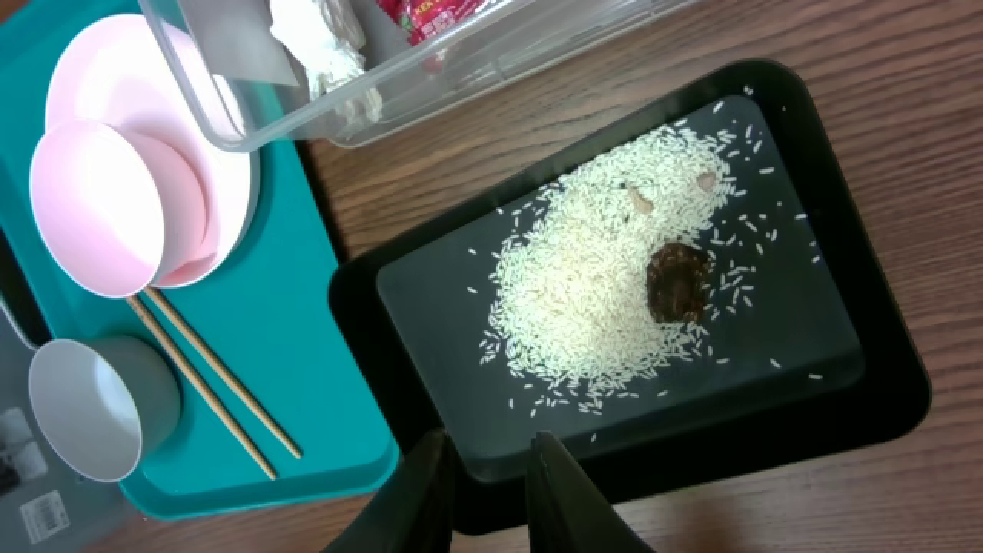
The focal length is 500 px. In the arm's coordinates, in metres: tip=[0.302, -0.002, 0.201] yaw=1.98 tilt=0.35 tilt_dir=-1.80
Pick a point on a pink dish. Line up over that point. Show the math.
Pink dish: at (117, 201)
Going straight down, the gripper lands at: (589, 259)
Offset right in the picture ≈ -0.352 m
Offset up in the picture ≈ 0.024 m
Picture right, in the arm's axes = (cos(yaw), sin(yaw)) = (cos(1.98), sin(1.98)) = (-0.398, 0.917)
Picture up, in the arm's axes = (-sin(yaw), cos(yaw)) = (-0.917, -0.398)
Move = offset right · picture right + offset up · picture up = -0.352 · (-0.398, 0.917) + 0.024 · (-0.917, -0.398) = (0.118, -0.332) m
New position = tip + move = (0.302, -0.002) + (0.118, -0.332) = (0.420, -0.334) m
Distance to move = √(0.118² + (-0.332)²) = 0.352 m
Already lined up (within 0.02 m)? 0.352 ≥ 0.02, so no
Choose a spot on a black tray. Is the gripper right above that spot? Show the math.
Black tray: at (748, 417)
Going straight down, the gripper lands at: (589, 259)
Offset right in the picture ≈ 0.093 m
Offset up in the picture ≈ -0.084 m
Picture right, in the arm's axes = (cos(yaw), sin(yaw)) = (cos(1.98), sin(1.98)) = (-0.398, 0.917)
Picture up, in the arm's axes = (-sin(yaw), cos(yaw)) = (-0.917, -0.398)
Move = offset right · picture right + offset up · picture up = 0.093 · (-0.398, 0.917) + (-0.084) · (-0.917, -0.398) = (0.040, 0.119) m
New position = tip + move = (0.302, -0.002) + (0.040, 0.119) = (0.342, 0.117) m
Distance to move = √(0.040² + 0.119²) = 0.126 m
Lined up (within 0.02 m)? 0.126 ≥ 0.02, so no
